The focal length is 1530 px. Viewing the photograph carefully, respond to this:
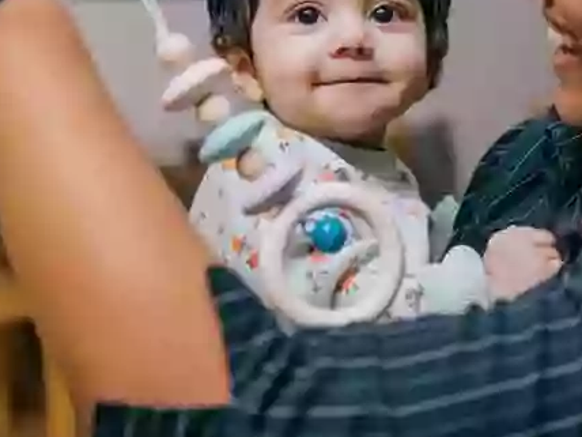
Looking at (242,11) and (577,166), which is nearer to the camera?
(577,166)

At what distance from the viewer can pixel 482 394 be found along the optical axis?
0.65 metres

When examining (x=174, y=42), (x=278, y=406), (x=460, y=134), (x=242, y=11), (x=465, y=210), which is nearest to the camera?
(x=278, y=406)

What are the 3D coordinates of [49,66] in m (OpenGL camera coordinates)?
(-0.10, 0.06, -0.65)

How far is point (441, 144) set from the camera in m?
5.07

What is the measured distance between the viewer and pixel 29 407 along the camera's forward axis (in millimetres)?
4239

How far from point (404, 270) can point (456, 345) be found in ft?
1.73

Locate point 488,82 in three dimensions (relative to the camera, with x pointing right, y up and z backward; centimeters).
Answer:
(68, 47, -524)

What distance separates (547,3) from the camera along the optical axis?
80 centimetres

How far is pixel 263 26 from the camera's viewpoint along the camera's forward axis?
4.56 feet

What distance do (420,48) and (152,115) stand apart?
326 centimetres

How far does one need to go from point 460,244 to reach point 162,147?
344 cm

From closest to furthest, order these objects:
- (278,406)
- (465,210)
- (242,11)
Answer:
(278,406)
(465,210)
(242,11)

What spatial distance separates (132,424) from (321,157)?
0.75 metres

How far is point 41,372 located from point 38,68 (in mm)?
3597

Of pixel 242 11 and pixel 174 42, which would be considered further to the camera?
pixel 242 11

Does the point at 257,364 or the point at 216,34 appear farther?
the point at 216,34

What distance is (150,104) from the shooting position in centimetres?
467

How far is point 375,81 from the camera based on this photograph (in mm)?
1398

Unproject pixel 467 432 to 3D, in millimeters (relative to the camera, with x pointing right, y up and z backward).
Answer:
(74, -90, -646)

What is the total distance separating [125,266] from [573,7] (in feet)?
0.90

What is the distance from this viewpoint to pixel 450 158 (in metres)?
5.09

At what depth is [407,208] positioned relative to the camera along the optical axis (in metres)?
1.40
